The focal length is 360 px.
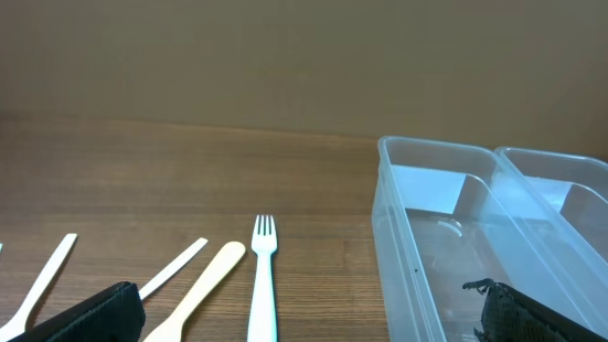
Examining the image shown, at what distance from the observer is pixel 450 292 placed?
0.33 meters

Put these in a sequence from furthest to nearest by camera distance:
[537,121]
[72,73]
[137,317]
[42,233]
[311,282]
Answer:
[537,121]
[72,73]
[42,233]
[311,282]
[137,317]

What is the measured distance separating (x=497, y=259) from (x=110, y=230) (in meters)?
0.41

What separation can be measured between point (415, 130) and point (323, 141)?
16.7 centimetres

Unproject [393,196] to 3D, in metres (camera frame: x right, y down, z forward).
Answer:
(0.074, 0.022, 0.296)

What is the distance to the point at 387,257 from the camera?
0.32 meters

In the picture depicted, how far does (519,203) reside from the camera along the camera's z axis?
0.34 m

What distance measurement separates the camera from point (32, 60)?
1.792ft

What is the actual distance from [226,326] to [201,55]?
41.3 cm

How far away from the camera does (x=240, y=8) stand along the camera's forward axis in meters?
0.52

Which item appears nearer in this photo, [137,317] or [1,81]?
[137,317]

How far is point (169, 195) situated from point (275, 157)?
168 mm

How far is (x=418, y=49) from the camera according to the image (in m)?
0.56

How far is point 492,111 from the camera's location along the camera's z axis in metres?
0.61

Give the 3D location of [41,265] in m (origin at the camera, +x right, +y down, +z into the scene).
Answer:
(-0.229, 0.082, 0.316)

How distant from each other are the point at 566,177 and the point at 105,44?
25.54 inches

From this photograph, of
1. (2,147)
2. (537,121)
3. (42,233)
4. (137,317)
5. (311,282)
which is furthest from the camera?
(537,121)

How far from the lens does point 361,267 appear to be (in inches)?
13.92

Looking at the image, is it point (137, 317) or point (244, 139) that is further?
point (244, 139)

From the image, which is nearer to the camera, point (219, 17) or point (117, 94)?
point (219, 17)

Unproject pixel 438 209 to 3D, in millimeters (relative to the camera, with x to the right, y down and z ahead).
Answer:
(165, 47, 432)

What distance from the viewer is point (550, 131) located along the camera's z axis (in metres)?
0.64

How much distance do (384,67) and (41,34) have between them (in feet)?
1.69
